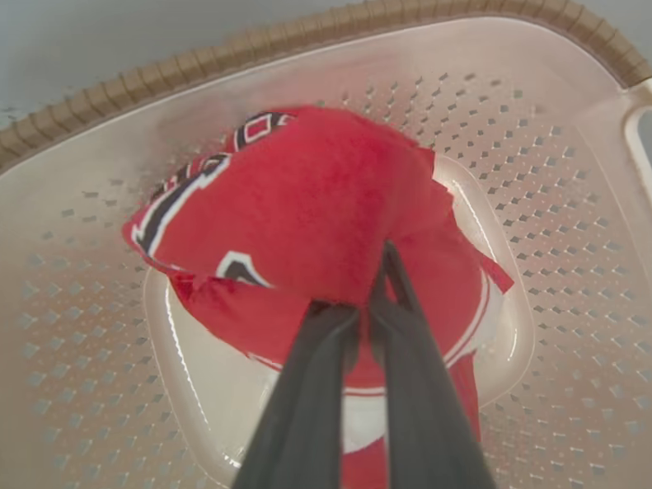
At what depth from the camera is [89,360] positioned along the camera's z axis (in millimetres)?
218

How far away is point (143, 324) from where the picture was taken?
26.1cm

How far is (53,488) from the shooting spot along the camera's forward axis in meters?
0.18

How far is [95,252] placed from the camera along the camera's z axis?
0.727 feet

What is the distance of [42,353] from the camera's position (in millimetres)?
195

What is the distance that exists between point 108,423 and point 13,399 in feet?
0.17

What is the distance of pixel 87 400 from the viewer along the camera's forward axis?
0.695ft

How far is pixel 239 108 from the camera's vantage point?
0.18 metres

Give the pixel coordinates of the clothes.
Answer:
[296, 205]

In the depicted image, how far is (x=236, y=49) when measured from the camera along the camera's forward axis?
0.507ft

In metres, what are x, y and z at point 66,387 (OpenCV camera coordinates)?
(-0.119, 0.066, 0.203)

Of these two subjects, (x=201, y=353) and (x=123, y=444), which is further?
(x=201, y=353)

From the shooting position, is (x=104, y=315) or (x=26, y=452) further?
(x=104, y=315)

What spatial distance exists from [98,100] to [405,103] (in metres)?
0.14

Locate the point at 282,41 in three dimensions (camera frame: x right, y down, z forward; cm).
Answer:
(-1.7, -7.7, 15.5)

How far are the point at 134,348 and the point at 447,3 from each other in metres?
0.24

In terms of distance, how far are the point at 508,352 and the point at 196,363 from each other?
218mm
